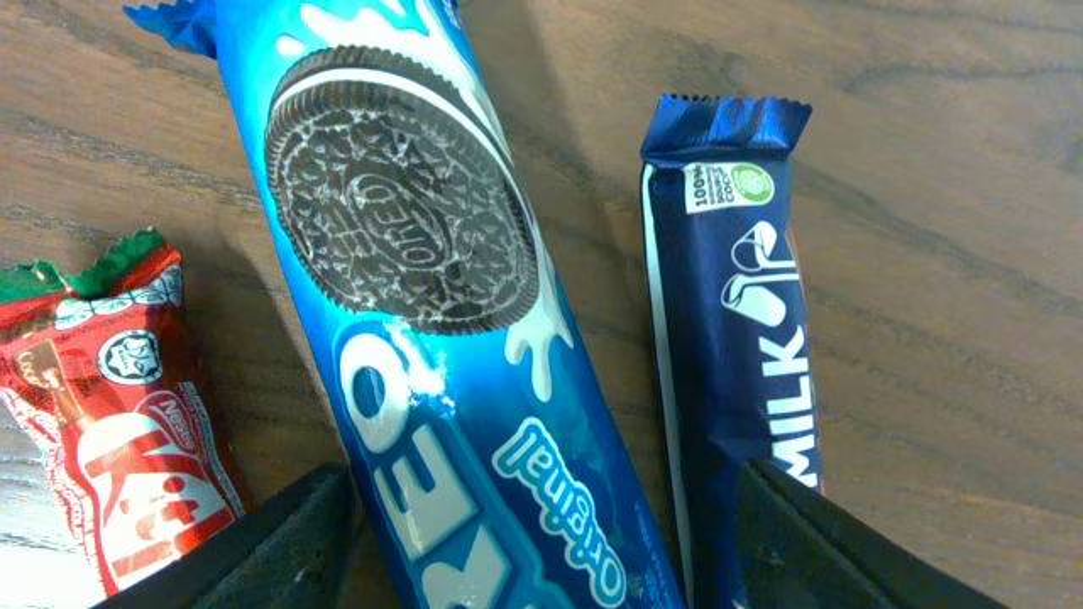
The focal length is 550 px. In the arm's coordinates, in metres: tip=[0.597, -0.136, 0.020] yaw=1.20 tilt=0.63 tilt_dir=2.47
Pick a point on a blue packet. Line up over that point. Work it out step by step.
Blue packet: pixel (510, 510)
Spot straight below the gripper: (535, 503)
Gap right in the picture ~ -0.006 m
Gap up in the picture ~ 0.003 m
Picture right, in the arm's axes = (cos(yaw), sin(yaw)) = (cos(1.20), sin(1.20)) = (0.362, 0.932)
Picture up, in the arm's axes = (-sin(yaw), cos(yaw)) = (-0.932, 0.362)
Move = gap right * picture right + gap up * picture up = -0.006 * (0.362, 0.932) + 0.003 * (-0.932, 0.362) = (-0.005, -0.005) m
New position = tip + move = (0.597, -0.136) + (-0.005, -0.005) = (0.592, -0.141) m
Distance to move = sqrt((-0.005)**2 + (-0.005)**2) = 0.007 m
Already lined up (within 0.02 m)? 0.007 < 0.02, so yes
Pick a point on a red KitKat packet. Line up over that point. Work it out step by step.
Red KitKat packet: pixel (98, 364)
Spot straight below the gripper: (535, 503)
Gap right in the picture ~ -0.071 m
Gap up in the picture ~ 0.024 m
Picture right, in the arm's axes = (cos(yaw), sin(yaw)) = (cos(1.20), sin(1.20)) = (0.362, 0.932)
Picture up, in the arm's axes = (-sin(yaw), cos(yaw)) = (-0.932, 0.362)
Move = gap right * picture right + gap up * picture up = -0.071 * (0.362, 0.932) + 0.024 * (-0.932, 0.362) = (-0.048, -0.057) m
New position = tip + move = (0.597, -0.136) + (-0.048, -0.057) = (0.549, -0.193) m
Distance to move = sqrt((-0.048)**2 + (-0.057)**2) = 0.075 m
Already lined up (within 0.02 m)? 0.075 >= 0.02, so no
